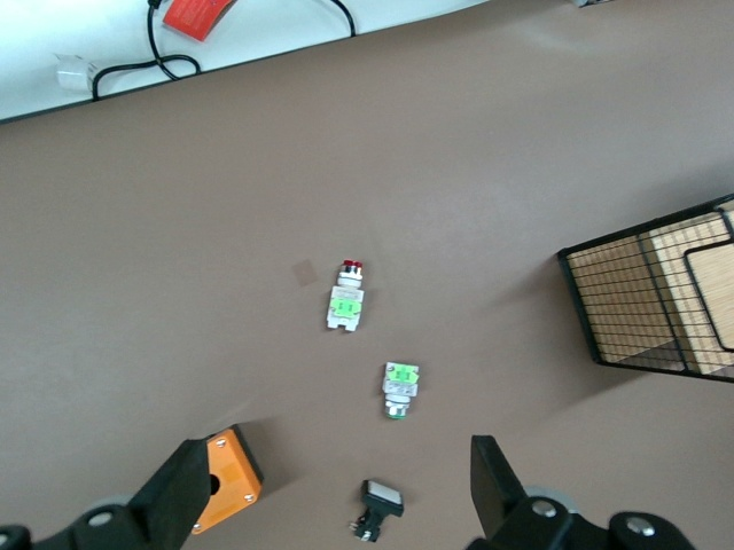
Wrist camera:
What's the camera depth reading for the point at <278, 384>? (in mm) Tell me briefly.

The camera depth at the point at <278, 384> is 534 millimeters.

Give the depth of the point at <57, 142> relative to the camera. (in mm) Answer in a sentence.

From the lens, the point at <57, 142> is about 532 millimeters away.

At what distance from the camera does the point at <204, 249> appear? (in mm) Answer in a sentence.

Relative to the camera, the point at <204, 249> sits at a depth of 539 millimeters.

What's the range from the camera to the red button located at <345, 300>? (in mm) Answer in a sentence.

The red button located at <345, 300> sits 528 millimeters from the camera.

Compute the depth of the point at <435, 374> in camera coordinates. (in mm) Answer in a sentence.

The z-distance from the camera to the point at <435, 374> is 556 millimeters.

What's the z-distance of the point at <377, 49> from the camera? (in mm) Answer in a sentence.

The camera is separated from the point at <377, 49> by 587 millimeters.

How far is the point at <703, 235> from me, looking through this camera? (in mm) Tell me briefly.

The depth of the point at <703, 235> is 421 millimeters.

